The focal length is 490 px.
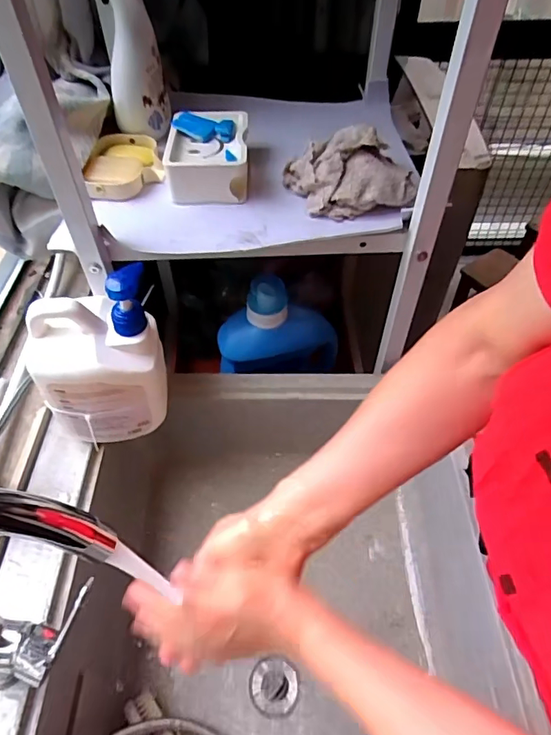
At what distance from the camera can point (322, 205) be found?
0.569 meters

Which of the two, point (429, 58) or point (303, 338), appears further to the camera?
point (429, 58)

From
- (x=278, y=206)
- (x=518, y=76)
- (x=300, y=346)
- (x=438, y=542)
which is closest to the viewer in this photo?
(x=278, y=206)

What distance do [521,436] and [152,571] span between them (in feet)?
0.852

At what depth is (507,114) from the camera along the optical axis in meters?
1.676

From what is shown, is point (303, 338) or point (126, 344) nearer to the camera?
point (126, 344)

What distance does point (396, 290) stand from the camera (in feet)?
2.050

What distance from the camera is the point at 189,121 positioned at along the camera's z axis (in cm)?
62.0

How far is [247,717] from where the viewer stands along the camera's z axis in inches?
25.43

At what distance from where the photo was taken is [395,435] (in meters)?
0.394

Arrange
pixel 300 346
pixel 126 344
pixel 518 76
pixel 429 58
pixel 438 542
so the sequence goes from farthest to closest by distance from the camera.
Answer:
pixel 518 76 > pixel 429 58 > pixel 300 346 > pixel 438 542 > pixel 126 344

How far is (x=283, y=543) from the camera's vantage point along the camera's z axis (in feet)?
1.397

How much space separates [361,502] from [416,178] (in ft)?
1.309

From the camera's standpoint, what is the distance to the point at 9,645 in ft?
1.460

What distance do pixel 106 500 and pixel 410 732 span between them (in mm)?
540

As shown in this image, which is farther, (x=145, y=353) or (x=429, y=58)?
(x=429, y=58)

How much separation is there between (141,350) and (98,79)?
0.390 metres

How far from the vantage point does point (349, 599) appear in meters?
0.735

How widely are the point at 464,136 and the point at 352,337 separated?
617mm

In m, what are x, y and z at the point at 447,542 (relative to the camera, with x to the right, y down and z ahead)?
(0.213, 0.215, 0.640)

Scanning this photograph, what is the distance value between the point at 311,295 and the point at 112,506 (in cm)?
49.3

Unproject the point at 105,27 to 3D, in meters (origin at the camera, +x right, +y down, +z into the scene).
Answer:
(-0.229, -0.457, 0.623)

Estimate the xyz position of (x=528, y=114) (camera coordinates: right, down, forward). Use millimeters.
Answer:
(864, -868, 1653)
